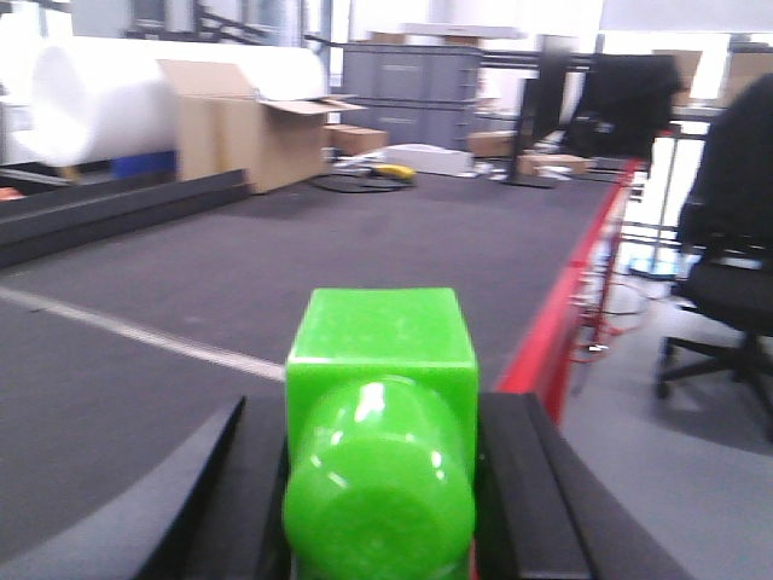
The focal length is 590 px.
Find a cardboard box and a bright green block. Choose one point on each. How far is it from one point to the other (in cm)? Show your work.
Cardboard box: pixel (272, 139), depth: about 172.3 cm
Bright green block: pixel (382, 367), depth: about 9.5 cm
Gap across the image: about 47.4 cm
Depth gap = 172.3 - 9.5 = 162.8 cm
Straight-line distance = sqrt(gap across the image^2 + depth gap^2) = sqrt(47.4^2 + 162.8^2) = 169.6 cm
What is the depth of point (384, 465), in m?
0.08
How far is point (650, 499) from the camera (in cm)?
169.0
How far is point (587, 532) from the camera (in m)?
0.08
